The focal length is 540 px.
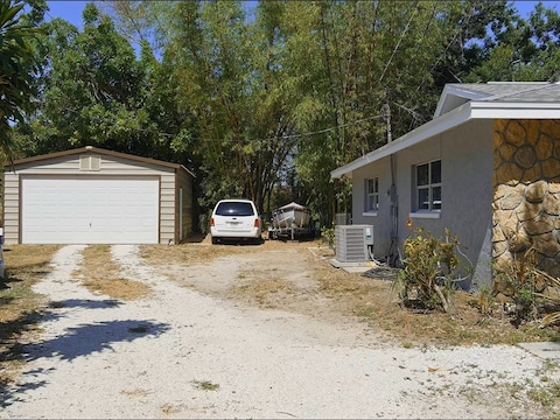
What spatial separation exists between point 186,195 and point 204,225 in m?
2.69

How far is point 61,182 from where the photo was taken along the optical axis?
1718 centimetres

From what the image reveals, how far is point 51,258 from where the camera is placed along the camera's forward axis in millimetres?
13681

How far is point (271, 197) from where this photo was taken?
25.5 metres

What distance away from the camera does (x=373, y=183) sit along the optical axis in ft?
48.4

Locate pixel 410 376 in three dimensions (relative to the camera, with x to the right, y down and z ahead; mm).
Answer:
(1151, 1474, 4857)

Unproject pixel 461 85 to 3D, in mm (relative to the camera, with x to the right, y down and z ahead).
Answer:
(3010, -2065, 9140)

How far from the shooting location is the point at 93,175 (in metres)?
17.3

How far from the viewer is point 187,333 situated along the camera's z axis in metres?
6.38

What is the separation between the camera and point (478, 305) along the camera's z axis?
7.02 m

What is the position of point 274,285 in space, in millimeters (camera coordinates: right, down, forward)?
(-100, 1386, 9996)

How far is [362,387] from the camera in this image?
15.0ft

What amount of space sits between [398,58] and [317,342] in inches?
545

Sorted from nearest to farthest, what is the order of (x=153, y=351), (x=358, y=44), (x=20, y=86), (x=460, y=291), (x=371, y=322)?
(x=20, y=86) → (x=153, y=351) → (x=371, y=322) → (x=460, y=291) → (x=358, y=44)

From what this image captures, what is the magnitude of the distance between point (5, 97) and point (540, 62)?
75.8ft

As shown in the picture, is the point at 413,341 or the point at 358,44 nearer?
the point at 413,341

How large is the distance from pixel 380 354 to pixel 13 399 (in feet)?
11.2

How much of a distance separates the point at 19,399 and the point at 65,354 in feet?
4.07

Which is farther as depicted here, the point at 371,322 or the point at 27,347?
the point at 371,322

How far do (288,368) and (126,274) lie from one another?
709 centimetres

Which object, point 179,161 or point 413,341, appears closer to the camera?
point 413,341

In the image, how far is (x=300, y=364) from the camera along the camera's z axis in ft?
17.0

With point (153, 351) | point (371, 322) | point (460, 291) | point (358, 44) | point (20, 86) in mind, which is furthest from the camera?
point (358, 44)
